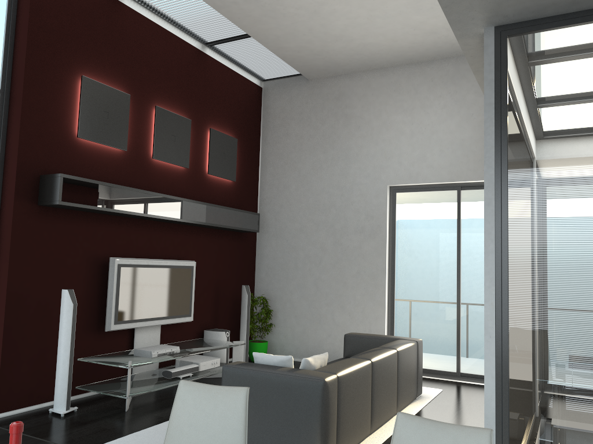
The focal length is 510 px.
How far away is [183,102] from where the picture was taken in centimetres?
699

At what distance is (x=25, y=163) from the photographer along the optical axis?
16.2ft

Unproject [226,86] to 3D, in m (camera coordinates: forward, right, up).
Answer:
(7.87, -1.07, 2.08)

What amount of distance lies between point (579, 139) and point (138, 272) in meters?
4.86

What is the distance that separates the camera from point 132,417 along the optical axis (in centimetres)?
480

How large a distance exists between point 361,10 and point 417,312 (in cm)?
410

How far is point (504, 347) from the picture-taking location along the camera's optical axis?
2448 millimetres

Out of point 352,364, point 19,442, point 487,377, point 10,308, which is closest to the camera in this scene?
point 19,442

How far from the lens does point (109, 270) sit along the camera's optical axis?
5.65m

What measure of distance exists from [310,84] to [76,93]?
13.0ft

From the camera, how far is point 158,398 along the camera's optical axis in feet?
18.1

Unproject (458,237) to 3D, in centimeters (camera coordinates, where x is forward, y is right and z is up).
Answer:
(711, 225, -22)

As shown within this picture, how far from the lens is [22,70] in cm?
496

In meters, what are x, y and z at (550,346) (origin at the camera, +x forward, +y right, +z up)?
(2.36, 1.17, -0.57)

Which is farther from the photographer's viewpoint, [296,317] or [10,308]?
[296,317]

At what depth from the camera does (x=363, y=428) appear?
169 inches

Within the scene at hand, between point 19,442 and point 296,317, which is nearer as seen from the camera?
point 19,442

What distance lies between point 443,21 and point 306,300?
4393mm

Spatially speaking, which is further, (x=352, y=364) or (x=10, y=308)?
(x=10, y=308)

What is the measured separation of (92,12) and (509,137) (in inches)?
195

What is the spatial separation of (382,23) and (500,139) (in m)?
4.34

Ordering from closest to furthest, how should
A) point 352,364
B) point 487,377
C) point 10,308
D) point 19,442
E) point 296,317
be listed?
1. point 19,442
2. point 487,377
3. point 352,364
4. point 10,308
5. point 296,317

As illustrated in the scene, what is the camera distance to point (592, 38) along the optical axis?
7.86 feet
